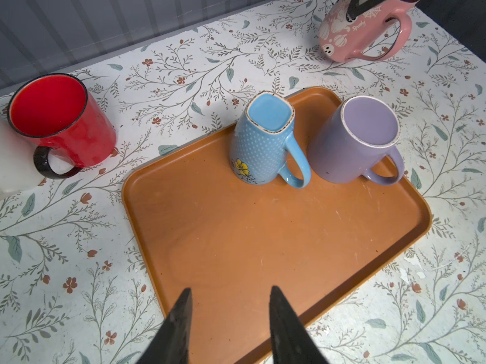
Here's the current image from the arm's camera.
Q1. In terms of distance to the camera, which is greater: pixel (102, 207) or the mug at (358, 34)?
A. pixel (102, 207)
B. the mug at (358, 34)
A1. B

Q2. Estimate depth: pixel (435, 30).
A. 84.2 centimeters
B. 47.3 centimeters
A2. B

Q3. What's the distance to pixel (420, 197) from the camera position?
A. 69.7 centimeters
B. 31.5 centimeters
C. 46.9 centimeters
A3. B

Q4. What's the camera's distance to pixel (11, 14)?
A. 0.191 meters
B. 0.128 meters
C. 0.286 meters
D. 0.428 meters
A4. C

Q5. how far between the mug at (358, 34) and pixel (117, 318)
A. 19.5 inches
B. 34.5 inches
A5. A

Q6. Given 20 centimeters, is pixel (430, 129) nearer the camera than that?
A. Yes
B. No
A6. B

